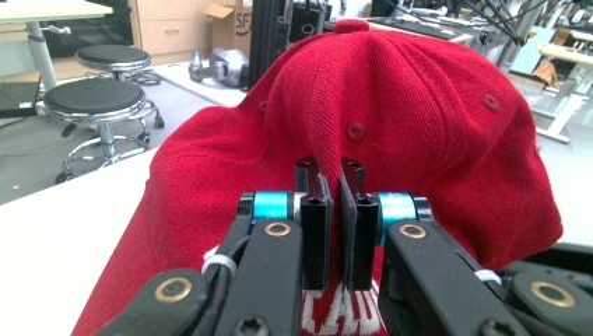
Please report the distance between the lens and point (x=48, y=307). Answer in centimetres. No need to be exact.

Looks like 26 centimetres.

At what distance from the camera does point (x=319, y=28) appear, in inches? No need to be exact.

It's about 136 inches away.

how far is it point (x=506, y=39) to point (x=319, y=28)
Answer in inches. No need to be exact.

It comes to 87 inches.

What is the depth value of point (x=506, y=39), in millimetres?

Roughly 1651 millimetres.

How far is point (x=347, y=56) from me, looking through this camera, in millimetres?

I'd say 121 millimetres.

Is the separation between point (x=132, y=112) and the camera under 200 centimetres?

Yep.

